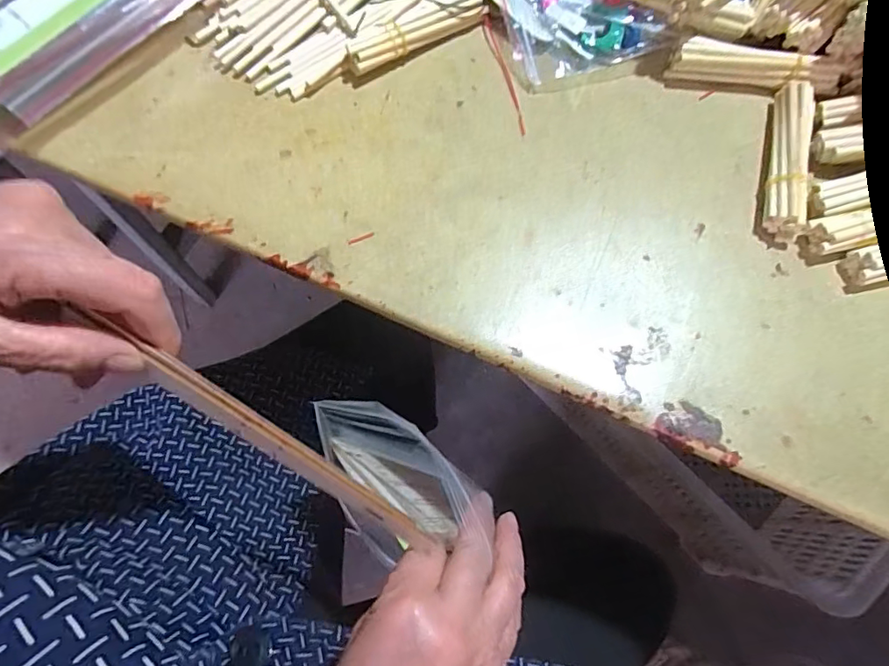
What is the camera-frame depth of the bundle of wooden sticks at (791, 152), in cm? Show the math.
Opposite edges: (793, 80), (782, 243)
Actual size across the line of sight ≈ 9.5 cm
Size in the image = √((793 - 782)² + (243 - 80)²) = 163 px
Focal length ≈ 540 px
Depth = focal length · actual size / size in the image = 540 · 9.5 / 163 = 31.5 cm
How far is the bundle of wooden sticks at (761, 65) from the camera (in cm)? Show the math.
Opposite edges: (672, 58), (840, 75)
Actual size across the line of sight ≈ 10.7 cm
Size in the image = √((840 - 672)² + (75 - 58)²) = 169 px
Depth = focal length · actual size / size in the image = 540 · 10.7 / 169 = 34.2 cm
